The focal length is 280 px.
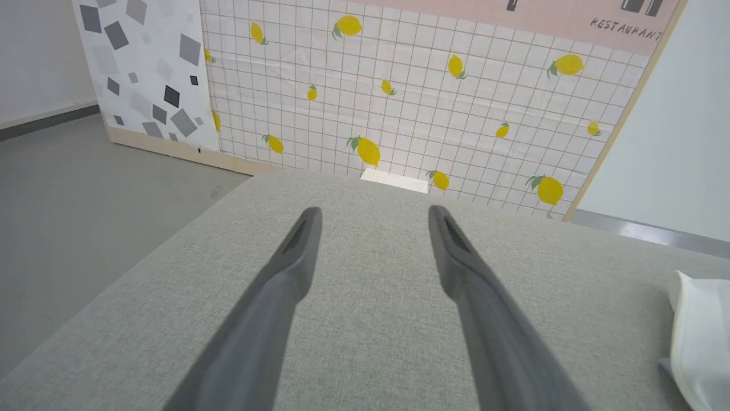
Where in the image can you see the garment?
[698, 337]

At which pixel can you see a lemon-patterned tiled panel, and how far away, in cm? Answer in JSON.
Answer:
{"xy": [410, 92], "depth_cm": 82.3}

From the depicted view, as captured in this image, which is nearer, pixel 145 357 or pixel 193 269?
pixel 145 357

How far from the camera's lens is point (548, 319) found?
242mm

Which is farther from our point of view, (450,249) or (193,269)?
(193,269)

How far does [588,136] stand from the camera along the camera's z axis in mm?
771

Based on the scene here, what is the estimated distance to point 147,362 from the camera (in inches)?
7.34

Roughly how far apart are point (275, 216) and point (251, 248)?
0.060m

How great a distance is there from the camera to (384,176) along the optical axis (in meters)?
0.953

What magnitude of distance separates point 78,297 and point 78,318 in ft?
1.936

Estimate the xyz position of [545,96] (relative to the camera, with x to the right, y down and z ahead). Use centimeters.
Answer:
(50.3, -27.1, 75.2)

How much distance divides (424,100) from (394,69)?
12.7 centimetres

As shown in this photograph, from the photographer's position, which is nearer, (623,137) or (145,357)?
(145,357)

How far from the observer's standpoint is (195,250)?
0.286 metres

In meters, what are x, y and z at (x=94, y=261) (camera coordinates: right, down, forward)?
(-0.699, 0.175, 0.697)

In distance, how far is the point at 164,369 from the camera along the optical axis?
18.3 centimetres

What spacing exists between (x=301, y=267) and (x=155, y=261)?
0.878 feet

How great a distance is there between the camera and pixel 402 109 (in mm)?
854

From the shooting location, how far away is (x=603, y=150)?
2.564 ft
